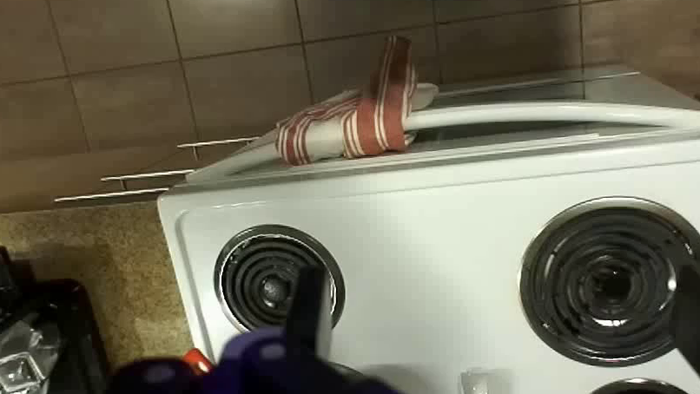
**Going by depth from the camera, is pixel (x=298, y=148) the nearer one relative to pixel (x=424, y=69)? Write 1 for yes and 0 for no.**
1

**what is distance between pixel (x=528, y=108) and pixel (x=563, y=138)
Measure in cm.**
approx. 7.1 centimetres

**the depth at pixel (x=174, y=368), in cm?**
approx. 11.0 centimetres

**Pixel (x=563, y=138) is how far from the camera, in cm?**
approx. 80.2 centimetres

